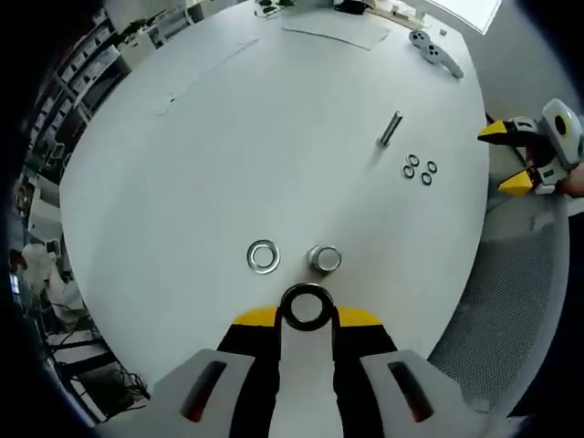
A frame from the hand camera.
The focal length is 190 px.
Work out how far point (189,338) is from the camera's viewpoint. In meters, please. Point (189,338) is at a depth of 0.183 m.
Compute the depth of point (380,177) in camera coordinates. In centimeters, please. Point (380,177) has a depth from the camera of 22.0 cm.
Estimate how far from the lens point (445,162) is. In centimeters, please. The estimated depth of point (445,162) from the camera is 22.4 cm.
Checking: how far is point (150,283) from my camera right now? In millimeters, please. The depth of point (150,283) is 197 mm.
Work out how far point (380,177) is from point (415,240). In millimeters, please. The direct distance between point (380,177) and point (415,240) works out to 88 mm.
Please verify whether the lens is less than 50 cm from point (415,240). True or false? true
